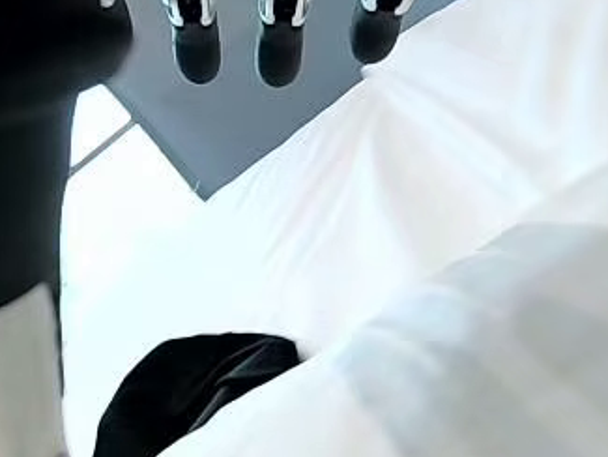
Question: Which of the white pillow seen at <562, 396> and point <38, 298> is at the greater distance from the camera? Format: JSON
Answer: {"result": "white pillow seen at <562, 396>"}

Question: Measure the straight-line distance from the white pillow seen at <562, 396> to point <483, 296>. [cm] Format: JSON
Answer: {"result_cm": 5.2}

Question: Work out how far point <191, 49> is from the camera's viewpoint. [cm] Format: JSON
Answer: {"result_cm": 19.0}

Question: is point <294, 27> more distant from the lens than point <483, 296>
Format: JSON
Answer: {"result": false}

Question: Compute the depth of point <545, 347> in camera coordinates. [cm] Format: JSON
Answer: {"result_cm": 20.4}

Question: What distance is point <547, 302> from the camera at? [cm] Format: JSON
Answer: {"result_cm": 21.6}

